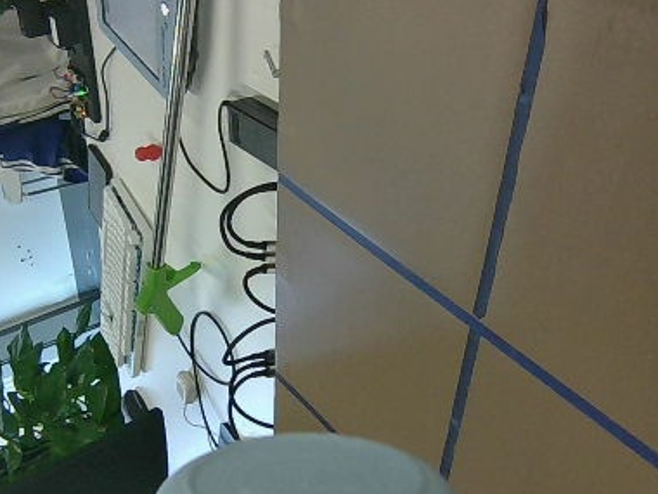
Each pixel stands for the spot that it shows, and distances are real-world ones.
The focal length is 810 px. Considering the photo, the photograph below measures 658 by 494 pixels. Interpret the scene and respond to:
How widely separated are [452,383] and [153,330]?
0.870 m

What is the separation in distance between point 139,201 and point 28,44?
1.497ft

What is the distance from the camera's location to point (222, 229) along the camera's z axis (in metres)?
0.821

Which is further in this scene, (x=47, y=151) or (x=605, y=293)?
(x=47, y=151)

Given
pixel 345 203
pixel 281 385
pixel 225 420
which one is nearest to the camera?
pixel 345 203

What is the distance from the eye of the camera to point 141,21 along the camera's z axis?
37.16 inches

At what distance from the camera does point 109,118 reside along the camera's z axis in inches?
47.37

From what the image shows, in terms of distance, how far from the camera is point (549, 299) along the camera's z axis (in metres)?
0.501

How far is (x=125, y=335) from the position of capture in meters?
1.407

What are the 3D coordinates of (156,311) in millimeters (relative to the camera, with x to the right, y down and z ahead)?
(-231, 86, 1065)

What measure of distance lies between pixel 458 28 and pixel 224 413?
848 mm

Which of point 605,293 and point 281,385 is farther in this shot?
point 281,385

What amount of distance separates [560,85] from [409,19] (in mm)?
118

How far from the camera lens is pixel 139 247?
1219 millimetres

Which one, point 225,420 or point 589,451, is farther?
point 225,420

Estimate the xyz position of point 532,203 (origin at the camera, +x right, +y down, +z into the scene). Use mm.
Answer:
(119, -25, 488)

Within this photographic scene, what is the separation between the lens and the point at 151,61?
3.145ft

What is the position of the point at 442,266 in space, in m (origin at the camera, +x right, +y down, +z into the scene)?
(0.078, 0.014, 0.572)

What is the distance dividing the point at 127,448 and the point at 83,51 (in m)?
0.580

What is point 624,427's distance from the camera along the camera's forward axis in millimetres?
487

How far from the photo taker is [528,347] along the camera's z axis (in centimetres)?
53.0

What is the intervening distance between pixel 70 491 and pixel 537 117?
77.7 centimetres

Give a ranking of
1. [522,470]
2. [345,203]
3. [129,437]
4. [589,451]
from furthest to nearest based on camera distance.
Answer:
[129,437]
[345,203]
[522,470]
[589,451]
